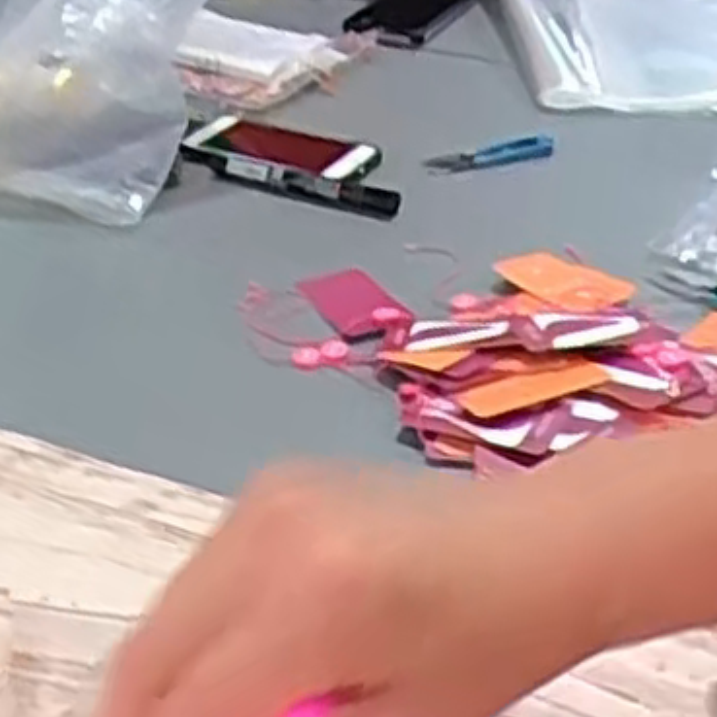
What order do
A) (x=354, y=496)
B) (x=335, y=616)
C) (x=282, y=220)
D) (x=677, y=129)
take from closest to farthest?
(x=335, y=616), (x=354, y=496), (x=282, y=220), (x=677, y=129)

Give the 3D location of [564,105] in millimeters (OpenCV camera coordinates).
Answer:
(162, -198, 1018)

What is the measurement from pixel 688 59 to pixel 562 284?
1.593 ft

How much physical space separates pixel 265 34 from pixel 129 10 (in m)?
0.223

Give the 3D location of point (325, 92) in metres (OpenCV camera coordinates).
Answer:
(-0.026, -0.209, 1.023)

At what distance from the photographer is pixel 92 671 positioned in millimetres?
491

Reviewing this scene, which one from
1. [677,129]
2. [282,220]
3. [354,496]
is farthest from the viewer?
[677,129]

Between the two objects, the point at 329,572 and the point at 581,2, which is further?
the point at 581,2

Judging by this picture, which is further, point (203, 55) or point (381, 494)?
point (203, 55)

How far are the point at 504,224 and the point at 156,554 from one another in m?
0.481

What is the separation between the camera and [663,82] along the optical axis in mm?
1149

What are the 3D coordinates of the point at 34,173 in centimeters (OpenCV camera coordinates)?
(-21.6, -12.3, 87.5)

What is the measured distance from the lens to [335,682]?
28.7 centimetres

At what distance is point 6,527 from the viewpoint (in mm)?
579

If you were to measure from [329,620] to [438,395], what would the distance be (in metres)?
0.382

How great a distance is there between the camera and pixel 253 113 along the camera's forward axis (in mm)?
987

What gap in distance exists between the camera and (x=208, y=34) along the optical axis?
1.047m

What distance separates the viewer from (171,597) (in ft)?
0.967

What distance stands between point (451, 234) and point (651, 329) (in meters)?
0.310

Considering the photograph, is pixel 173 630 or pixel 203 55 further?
pixel 203 55

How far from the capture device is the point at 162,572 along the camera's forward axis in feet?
1.809

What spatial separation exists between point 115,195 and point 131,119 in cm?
7.5

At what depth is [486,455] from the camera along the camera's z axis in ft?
2.043
